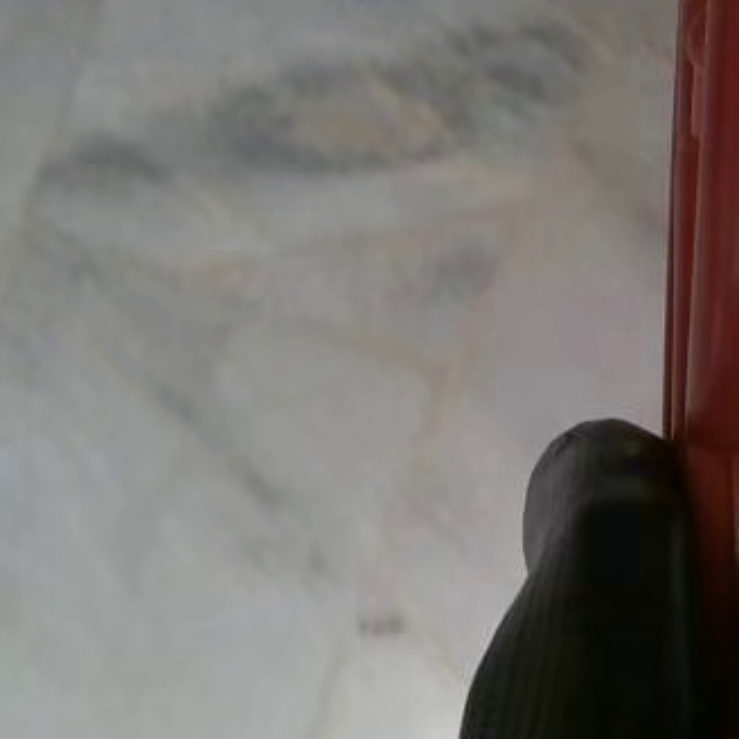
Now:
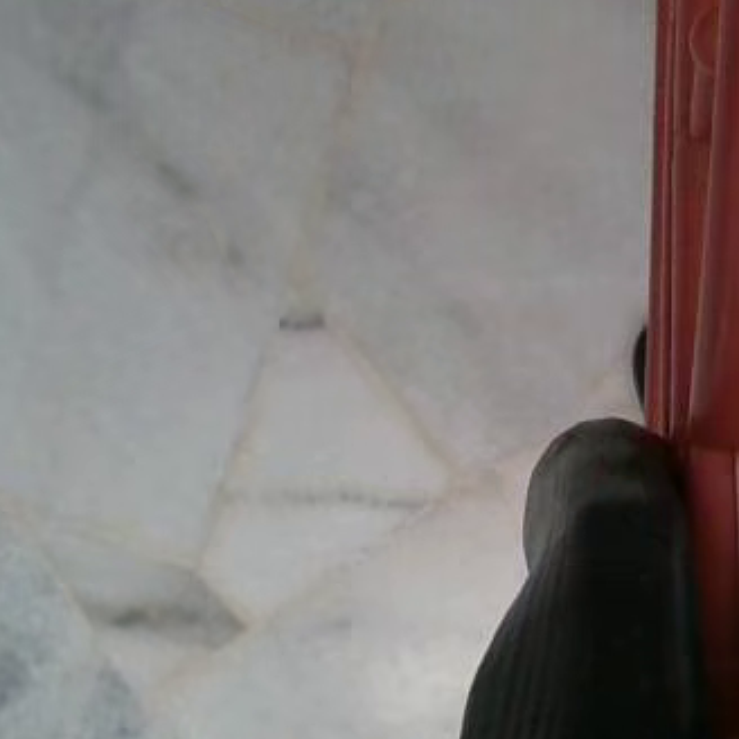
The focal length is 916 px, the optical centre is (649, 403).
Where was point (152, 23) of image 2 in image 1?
[244, 342]
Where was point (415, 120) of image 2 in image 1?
[496, 439]
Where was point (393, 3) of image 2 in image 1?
[477, 329]
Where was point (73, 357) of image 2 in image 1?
[151, 654]
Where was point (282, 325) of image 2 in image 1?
[361, 628]
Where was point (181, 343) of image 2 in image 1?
[259, 644]
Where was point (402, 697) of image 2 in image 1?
out of view
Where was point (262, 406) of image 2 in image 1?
[337, 706]
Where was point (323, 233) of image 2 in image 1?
[403, 542]
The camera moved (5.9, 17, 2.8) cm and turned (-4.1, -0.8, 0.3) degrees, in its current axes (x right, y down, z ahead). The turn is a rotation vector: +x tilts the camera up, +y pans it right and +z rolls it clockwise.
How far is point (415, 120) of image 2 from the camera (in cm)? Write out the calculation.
Same point in image 1: (496, 439)
Lens distortion: small
Without the rotation = (496, 439) rotated by (4.1, 0.8, -0.3) degrees = (509, 374)
Parallax in y = 374 - 120 = 254 px
Pixels from centre = 374 - 403 = -29 px
Depth = (focal length * move down - pixels from centre * move ahead) / parallax = (916 * 17 - (-29) * 2.8) / 254 = (15572 - (-81.2)) / 254 = 15653.2 / 254 = 61.6 cm
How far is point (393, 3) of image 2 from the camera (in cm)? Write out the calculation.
Same point in image 1: (477, 329)
Lens distortion: small
Without the rotation = (477, 329) rotated by (4.1, 0.8, -0.3) degrees = (488, 264)
Parallax in y = 264 - 3 = 261 px
Pixels from centre = 264 - 403 = -139 px
Depth = (focal length * move down - pixels from centre * move ahead) / parallax = (916 * 17 - (-139) * 2.8) / 261 = (15572 - (-389.2)) / 261 = 15961.2 / 261 = 61.2 cm
